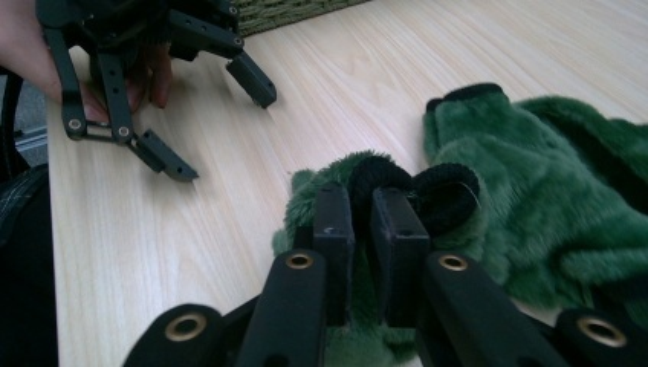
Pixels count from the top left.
Query: Is the gap between the camera and the point at [51, 240] smaller than 70 cm? (Y/N)
Result: Y
Query: Could you check if the point at [405, 133] is closer to the camera than 40 cm? (Y/N)
Result: Y
Query: How far back from the point at [168, 216] is the point at [369, 130] along the optical axis? (Unit: centimetres) Roughly is fine.
Result: About 4 cm
Query: Please give distance of the point at [587, 153] from the point at [168, 216]. (Unit: centimetres) Roughly is fine.
Result: About 26 cm
Query: How far away does the point at [587, 153] sit from the point where this was shot? (Unit: centimetres) Roughly is fine.
Result: About 20 cm
